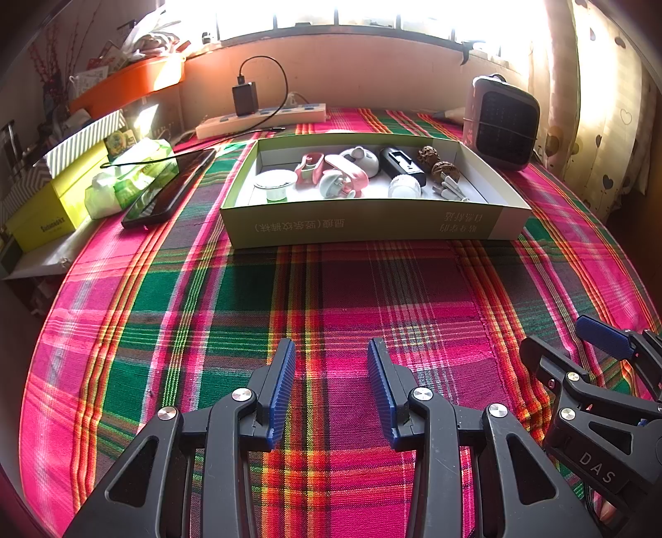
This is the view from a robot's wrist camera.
1. Work out how far point x=351, y=449 is from the camera's viewpoint. (Unit: inches)
3.8
2. What's the depth of point x=277, y=459 in this frame? (Unit: inches)
3.7
3. Where along the depth axis is point x=407, y=428, counting from the camera? (Unit: inches)
2.6
4. So how far away from us is point x=352, y=124 in this picture? (Unit: inches)
15.2
5. is point x=308, y=351 behind point x=372, y=67 depth-wise
(Y/N)
N
